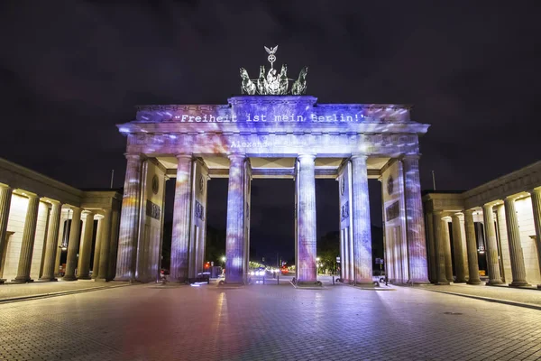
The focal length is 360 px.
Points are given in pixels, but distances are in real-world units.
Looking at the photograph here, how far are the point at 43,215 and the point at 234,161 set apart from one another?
23313 mm

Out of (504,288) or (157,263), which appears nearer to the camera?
(504,288)

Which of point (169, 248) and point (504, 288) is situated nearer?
point (504, 288)

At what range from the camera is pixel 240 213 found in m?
35.0

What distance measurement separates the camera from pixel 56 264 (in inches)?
1768

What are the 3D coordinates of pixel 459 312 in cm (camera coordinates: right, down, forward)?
(785, 549, 1497)

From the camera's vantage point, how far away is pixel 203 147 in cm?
3606

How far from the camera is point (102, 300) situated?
19.4 m

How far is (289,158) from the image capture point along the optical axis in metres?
38.9

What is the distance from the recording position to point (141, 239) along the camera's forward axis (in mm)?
35531

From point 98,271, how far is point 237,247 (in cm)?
1665

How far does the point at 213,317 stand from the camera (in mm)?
13492

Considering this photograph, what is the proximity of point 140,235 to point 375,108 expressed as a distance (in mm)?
26523

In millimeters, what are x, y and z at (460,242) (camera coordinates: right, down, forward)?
(21453, 6981, 40719)

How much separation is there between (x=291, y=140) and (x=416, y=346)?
28336mm

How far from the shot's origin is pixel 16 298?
18.4m

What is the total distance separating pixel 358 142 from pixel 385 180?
26.2ft

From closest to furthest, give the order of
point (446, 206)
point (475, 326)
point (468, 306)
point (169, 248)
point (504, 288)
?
1. point (475, 326)
2. point (468, 306)
3. point (504, 288)
4. point (446, 206)
5. point (169, 248)

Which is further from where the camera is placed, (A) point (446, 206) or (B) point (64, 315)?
(A) point (446, 206)

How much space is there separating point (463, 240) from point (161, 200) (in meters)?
35.5

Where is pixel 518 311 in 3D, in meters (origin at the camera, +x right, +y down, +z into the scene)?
(10.47, 5.55, 15.24)

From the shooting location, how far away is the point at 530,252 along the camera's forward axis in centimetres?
3575

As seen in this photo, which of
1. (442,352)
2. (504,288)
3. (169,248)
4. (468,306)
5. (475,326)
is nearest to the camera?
(442,352)
